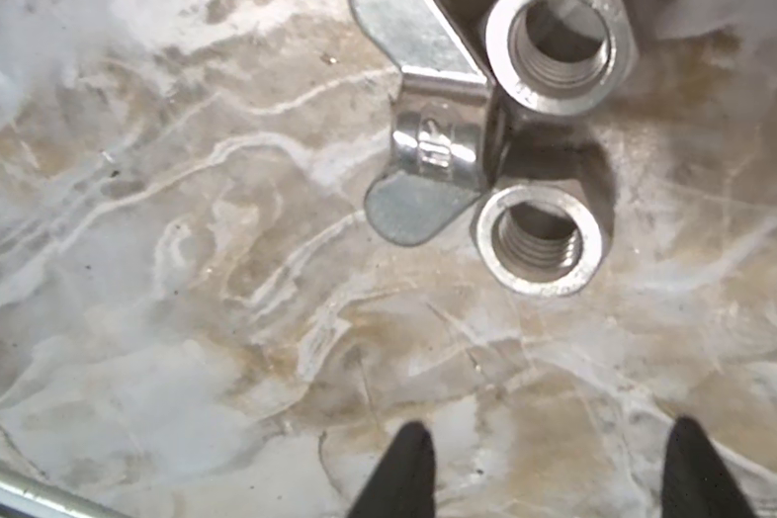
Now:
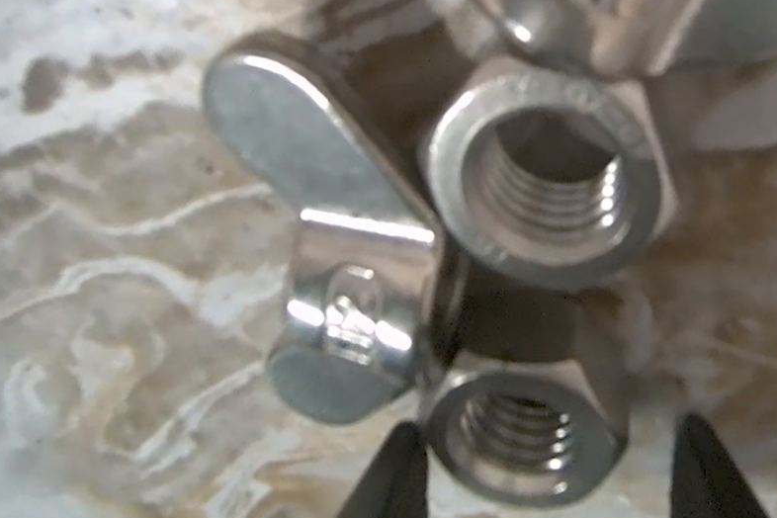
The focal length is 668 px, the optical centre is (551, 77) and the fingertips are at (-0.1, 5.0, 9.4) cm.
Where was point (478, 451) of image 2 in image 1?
[510, 257]
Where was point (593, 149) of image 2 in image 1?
[588, 40]
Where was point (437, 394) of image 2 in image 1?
[485, 208]
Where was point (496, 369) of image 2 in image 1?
[525, 184]
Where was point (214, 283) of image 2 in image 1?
[324, 150]
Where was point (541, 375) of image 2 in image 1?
[555, 187]
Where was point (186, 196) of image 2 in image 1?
[311, 83]
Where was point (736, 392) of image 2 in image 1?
[689, 223]
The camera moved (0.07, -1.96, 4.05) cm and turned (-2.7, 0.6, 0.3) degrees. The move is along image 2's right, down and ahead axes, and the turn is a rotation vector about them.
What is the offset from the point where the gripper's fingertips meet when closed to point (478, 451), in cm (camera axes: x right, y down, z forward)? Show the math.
Match in image 1: (510, 257)
Lens distortion: small
Without the rotation = (510, 257) rotated by (2.7, -0.6, -0.3) degrees = (504, 224)
Shift in y = 224 - 451 = -227 px
Pixels from centre = 224 - 77 = 147 px
Depth = (focal length * move down - pixels from centre * move ahead) / shift = (668 * (-1.96) - 147 * 4.05) / (-227) = (-1309.28 - 595.35) / (-227) = -1904.63 / (-227) = 8.4 cm
Right of the camera ~ -0.9 cm
Down from the camera ~ 4.4 cm
Offset = (right, down, depth) - fingertips = (-0.9, 4.4, 8.4) - (-0.1, 5.0, 9.4) = (-0.8, -0.6, -1.0) cm
Between the fingers? maybe
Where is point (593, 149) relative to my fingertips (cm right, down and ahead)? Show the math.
Match in image 1: (588, 40)
Lens distortion: small
Without the rotation = (588, 40) rotated by (2.7, -0.6, -0.3) degrees = (581, 8)
Shift in y = 8 - 149 = -141 px
Pixels from centre = 8 - 77 = -69 px
Depth = (focal length * move down - pixels from centre * move ahead) / shift = (668 * (-1.96) - (-69) * 4.05) / (-141) = (-1309.28 - (-279.45)) / (-141) = -1029.83 / (-141) = 7.3 cm
Right of the camera = (x - centre x) * depth / focal length = (593 - 551) * 7.3 / 668 = 0.5 cm
Down from the camera = (y - centre y) * depth / focal length = (149 - 77) * 7.3 / 668 = 0.8 cm
Offset = (right, down, depth) - fingertips = (0.5, 0.8, 7.3) - (-0.1, 5.0, 9.4) = (0.6, -4.2, -2.1) cm
Between the fingers? no
